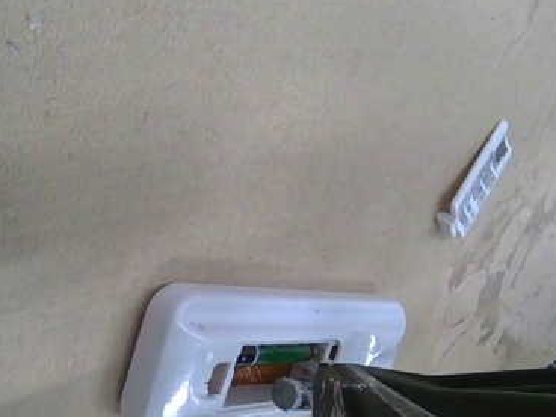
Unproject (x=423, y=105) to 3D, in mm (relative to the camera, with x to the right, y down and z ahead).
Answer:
(56, -40, 271)

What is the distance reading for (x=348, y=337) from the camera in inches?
9.49

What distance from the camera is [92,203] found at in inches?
6.65

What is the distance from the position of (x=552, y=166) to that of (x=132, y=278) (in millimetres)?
276

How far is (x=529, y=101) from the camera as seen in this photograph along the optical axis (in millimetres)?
338

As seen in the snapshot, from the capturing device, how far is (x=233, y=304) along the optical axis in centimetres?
19.7

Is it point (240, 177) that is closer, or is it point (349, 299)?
point (240, 177)

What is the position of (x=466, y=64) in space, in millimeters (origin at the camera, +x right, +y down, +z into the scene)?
(75, -58, 285)

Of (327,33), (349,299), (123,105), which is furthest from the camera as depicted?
(349,299)

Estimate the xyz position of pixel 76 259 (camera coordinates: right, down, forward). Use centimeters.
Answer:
(-5.5, 1.4, 17.0)

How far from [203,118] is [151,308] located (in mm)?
57

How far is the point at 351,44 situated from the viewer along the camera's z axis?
228mm

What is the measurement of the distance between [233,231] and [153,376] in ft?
0.18

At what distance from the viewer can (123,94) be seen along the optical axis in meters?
0.17

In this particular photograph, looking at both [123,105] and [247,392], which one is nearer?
[123,105]

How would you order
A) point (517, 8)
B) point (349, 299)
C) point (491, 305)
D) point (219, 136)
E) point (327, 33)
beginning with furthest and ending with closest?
1. point (491, 305)
2. point (517, 8)
3. point (349, 299)
4. point (327, 33)
5. point (219, 136)

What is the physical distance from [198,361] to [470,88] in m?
0.18

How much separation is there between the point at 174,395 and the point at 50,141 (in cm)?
8.1

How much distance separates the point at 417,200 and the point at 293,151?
3.44 inches

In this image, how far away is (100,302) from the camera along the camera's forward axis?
0.590ft

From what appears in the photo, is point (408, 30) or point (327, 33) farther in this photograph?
point (408, 30)

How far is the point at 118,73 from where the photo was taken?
16.5cm

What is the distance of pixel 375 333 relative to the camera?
25.6cm
